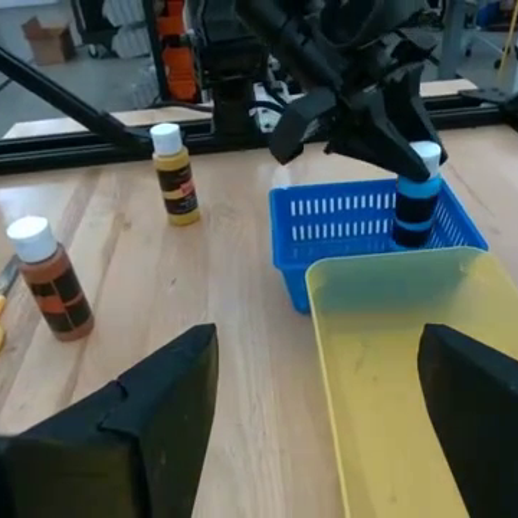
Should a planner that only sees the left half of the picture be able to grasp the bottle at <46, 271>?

yes

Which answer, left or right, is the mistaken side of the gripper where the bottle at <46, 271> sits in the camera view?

right

